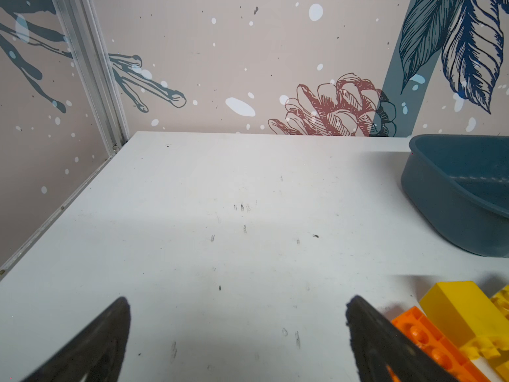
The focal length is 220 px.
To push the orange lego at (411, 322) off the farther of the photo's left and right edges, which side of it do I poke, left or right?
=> Right
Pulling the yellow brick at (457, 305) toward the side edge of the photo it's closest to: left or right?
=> Right
